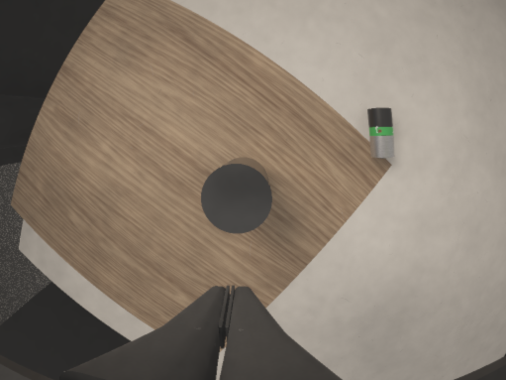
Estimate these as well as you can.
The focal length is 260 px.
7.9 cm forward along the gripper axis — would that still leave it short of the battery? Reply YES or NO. YES
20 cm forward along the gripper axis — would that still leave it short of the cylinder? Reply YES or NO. NO
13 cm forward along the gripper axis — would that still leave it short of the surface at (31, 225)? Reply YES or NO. YES
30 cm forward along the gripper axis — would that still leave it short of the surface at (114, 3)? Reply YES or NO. NO
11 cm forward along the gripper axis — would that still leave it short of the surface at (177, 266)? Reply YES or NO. YES
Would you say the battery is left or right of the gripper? right
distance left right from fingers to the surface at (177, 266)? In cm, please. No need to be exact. left: 8 cm
